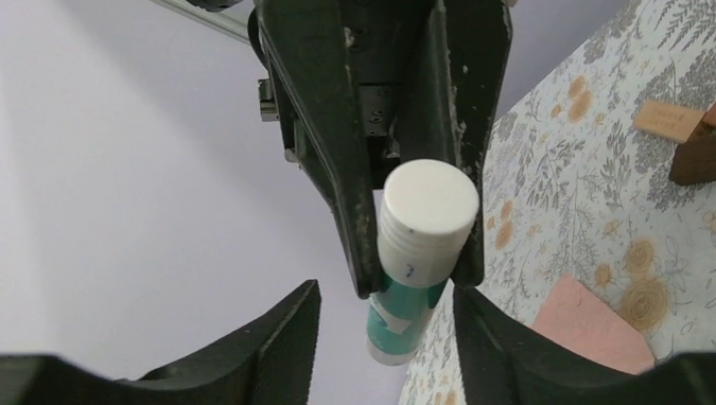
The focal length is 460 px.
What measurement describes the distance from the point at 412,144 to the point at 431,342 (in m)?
0.582

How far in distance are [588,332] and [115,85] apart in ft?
2.457

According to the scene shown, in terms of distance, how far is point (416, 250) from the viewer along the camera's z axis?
0.308ft

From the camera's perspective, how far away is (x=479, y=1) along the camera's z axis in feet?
0.415

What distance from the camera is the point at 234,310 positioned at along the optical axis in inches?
27.40

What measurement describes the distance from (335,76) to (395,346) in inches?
3.07

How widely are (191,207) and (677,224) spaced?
0.638 metres

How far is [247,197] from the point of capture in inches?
29.80

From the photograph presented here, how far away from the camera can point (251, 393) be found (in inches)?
2.94

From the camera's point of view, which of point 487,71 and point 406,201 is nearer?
point 406,201

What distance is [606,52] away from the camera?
1.686 ft

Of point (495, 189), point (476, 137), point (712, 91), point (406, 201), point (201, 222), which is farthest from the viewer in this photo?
point (201, 222)

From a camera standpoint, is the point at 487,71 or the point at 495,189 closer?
the point at 487,71

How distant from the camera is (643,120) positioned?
38.2 centimetres

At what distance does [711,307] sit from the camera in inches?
10.60

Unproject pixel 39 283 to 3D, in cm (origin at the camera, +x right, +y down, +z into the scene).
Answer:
(-42.2, 10.9, 63.4)

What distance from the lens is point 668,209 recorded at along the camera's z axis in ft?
1.100

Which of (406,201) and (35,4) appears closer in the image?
(406,201)

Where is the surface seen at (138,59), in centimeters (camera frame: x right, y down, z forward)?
(-35.2, -22.9, 77.6)

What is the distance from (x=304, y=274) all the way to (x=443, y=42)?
0.648 m

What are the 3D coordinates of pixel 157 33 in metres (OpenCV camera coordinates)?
(-0.332, -0.281, 0.802)

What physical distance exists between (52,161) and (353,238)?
0.724m

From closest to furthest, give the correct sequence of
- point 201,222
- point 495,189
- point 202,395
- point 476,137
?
point 202,395 → point 476,137 → point 495,189 → point 201,222
